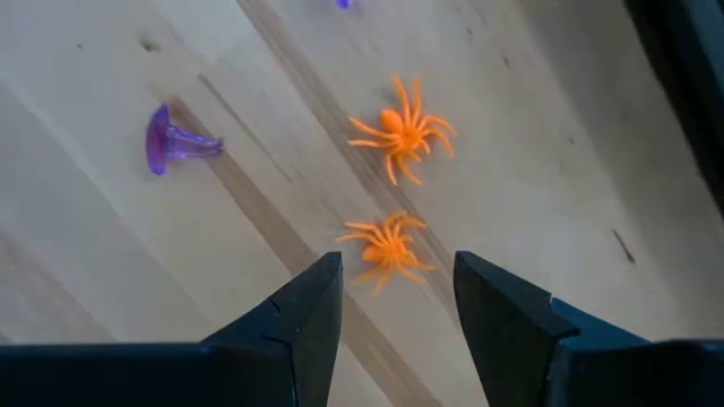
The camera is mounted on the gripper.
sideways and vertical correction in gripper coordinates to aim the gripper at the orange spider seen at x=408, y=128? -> 0.1in to the right; 1.4in up
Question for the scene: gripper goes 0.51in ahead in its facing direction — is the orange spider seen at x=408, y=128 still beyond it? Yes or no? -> Yes
